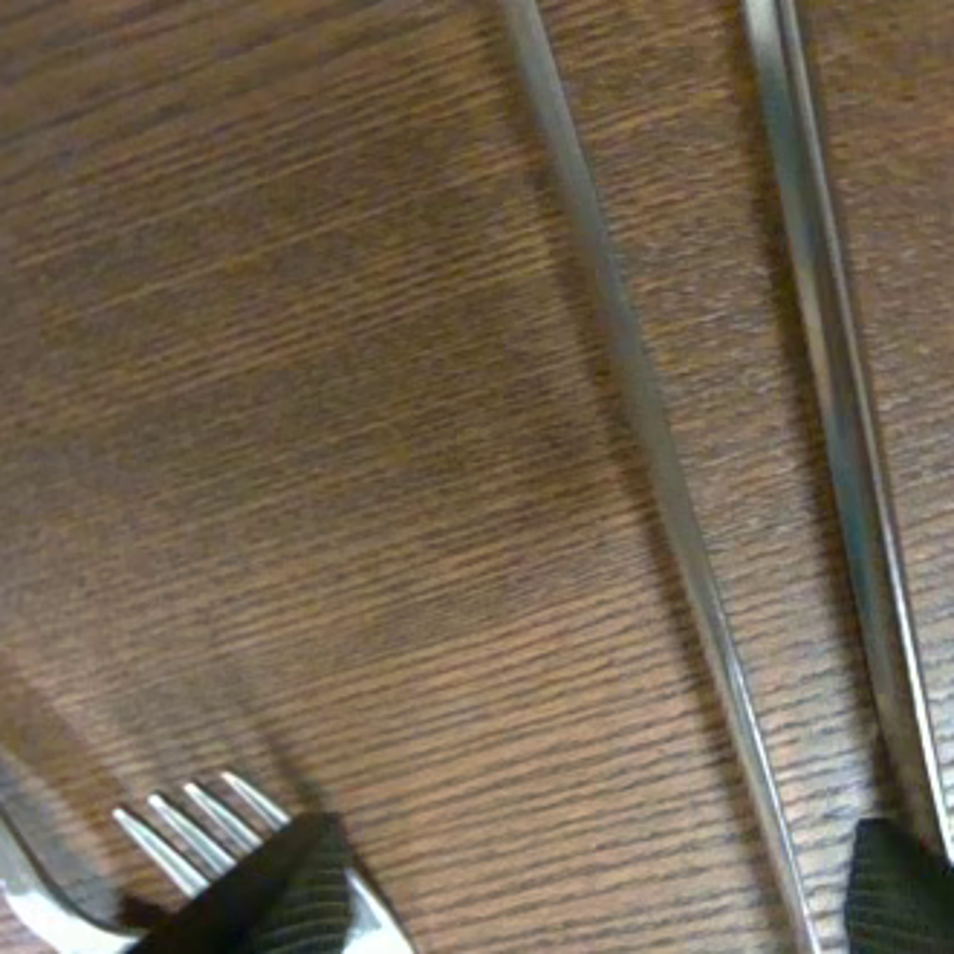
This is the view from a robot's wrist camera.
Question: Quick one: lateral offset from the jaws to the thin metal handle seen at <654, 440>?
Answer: 0.4 in right.

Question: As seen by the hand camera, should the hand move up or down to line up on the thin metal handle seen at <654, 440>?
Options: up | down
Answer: up

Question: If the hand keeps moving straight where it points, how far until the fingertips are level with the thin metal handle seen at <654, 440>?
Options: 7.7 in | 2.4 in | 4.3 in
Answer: 2.4 in

